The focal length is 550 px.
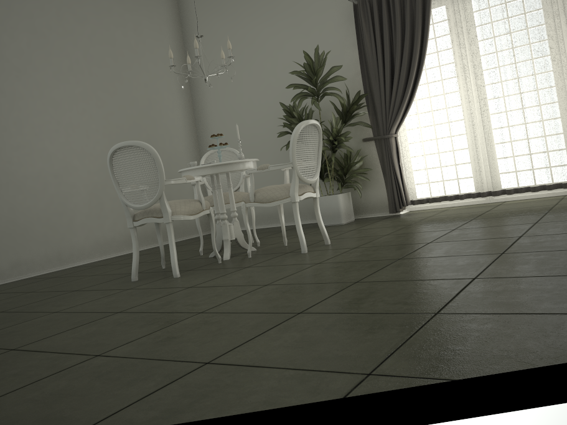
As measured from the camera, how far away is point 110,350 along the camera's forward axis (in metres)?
2.33

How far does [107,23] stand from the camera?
697 cm

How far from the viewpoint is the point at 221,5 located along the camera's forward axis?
767cm

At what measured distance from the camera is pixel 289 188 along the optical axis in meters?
4.52

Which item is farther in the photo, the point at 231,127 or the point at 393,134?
the point at 231,127

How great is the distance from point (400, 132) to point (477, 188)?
1.09 metres

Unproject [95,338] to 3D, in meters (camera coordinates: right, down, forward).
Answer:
(-0.86, 0.58, 2.57)

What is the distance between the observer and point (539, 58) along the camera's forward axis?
218 inches

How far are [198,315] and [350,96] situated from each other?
4.65 metres

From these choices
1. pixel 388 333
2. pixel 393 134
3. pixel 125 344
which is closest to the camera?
pixel 388 333

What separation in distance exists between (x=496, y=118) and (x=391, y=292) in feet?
12.8

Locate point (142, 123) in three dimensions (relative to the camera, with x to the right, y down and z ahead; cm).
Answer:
(-189, -120, 733)

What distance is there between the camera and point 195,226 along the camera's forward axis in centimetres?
801

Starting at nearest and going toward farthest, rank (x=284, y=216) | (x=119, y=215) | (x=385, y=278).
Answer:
(x=385, y=278) < (x=119, y=215) < (x=284, y=216)

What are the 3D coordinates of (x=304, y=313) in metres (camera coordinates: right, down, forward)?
(0.09, 0.44, 2.43)

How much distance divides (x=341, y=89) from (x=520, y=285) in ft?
15.9

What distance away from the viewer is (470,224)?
4598 millimetres

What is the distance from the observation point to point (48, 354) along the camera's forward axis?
241 cm

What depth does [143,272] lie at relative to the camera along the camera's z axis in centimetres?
479

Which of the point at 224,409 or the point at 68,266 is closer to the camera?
the point at 224,409

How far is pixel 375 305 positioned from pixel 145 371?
0.98 meters

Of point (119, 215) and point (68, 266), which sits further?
point (119, 215)

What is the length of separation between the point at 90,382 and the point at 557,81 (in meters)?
5.30
